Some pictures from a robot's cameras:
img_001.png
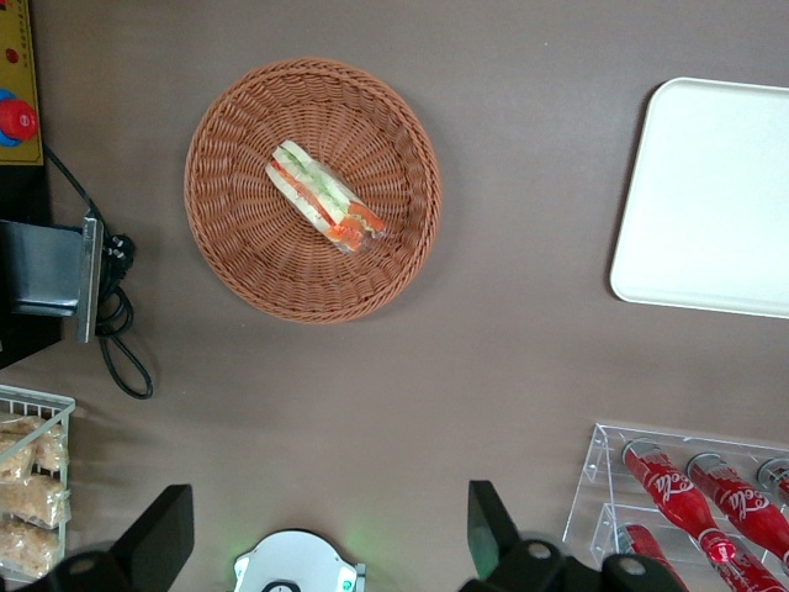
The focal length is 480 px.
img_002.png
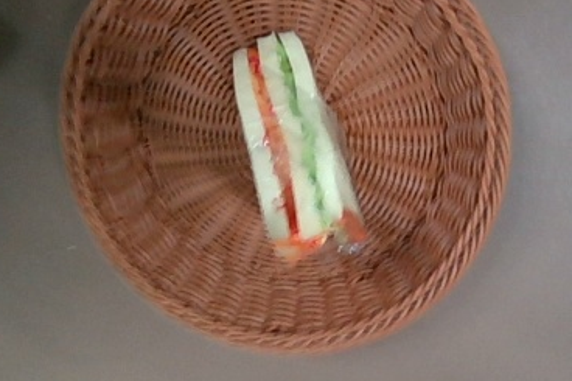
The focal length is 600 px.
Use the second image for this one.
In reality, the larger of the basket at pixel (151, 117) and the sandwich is the basket.
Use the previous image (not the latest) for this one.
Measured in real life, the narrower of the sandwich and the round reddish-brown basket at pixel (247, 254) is the sandwich.
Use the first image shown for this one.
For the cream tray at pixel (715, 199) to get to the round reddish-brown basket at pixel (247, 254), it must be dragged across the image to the left.
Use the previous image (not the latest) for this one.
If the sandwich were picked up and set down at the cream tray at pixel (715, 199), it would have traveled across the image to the right.
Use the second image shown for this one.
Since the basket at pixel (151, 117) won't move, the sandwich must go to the left in the image to meet it.
